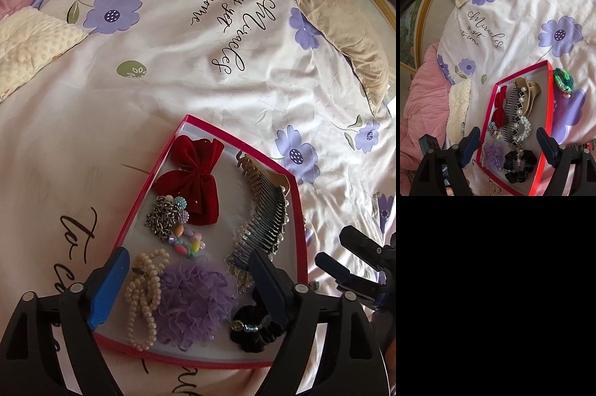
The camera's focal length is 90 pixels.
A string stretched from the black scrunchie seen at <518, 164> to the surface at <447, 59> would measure 696 mm.
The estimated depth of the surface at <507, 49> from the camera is 345 mm.
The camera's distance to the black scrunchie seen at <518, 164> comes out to 134 mm.
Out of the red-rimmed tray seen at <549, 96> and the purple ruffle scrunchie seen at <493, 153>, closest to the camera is the red-rimmed tray.
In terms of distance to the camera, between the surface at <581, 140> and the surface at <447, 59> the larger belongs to the surface at <447, 59>.
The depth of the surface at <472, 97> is 514 mm.
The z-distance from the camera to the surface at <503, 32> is 331 mm.
